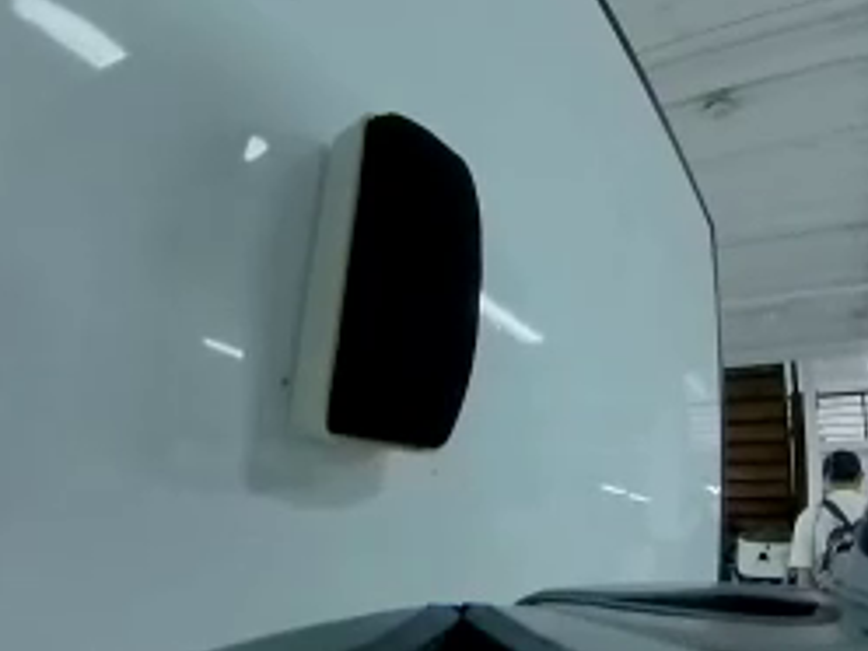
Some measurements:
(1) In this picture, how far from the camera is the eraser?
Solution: Roughly 0.168m
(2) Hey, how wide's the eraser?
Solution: Roughly 0.061m
